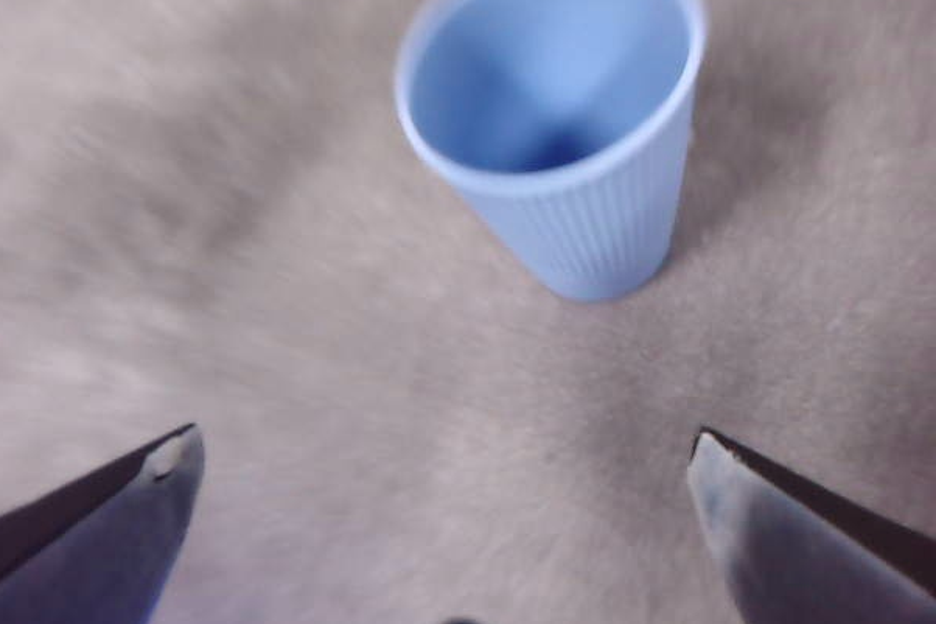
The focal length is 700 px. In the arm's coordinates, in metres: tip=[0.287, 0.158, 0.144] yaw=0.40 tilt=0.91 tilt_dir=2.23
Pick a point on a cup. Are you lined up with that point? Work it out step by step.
Cup: at (551, 61)
Spot straight below the gripper: (557, 548)
Gap right in the picture ≈ 0.020 m
Gap up in the picture ≈ 0.139 m
Picture right, in the arm's axes = (cos(yaw), sin(yaw)) = (cos(0.40), sin(0.40)) = (0.921, 0.389)
Picture up, in the arm's axes = (-sin(yaw), cos(yaw)) = (-0.389, 0.921)
Move = gap right · picture right + gap up · picture up = 0.020 · (0.921, 0.389) + 0.139 · (-0.389, 0.921) = (-0.036, 0.136) m
Goal = tip + move = (0.287, 0.158) + (-0.036, 0.136) = (0.251, 0.294) m
Distance to move = √((-0.036)² + 0.136²) = 0.141 m
Lined up (within 0.02 m)? 0.141 ≥ 0.02, so no
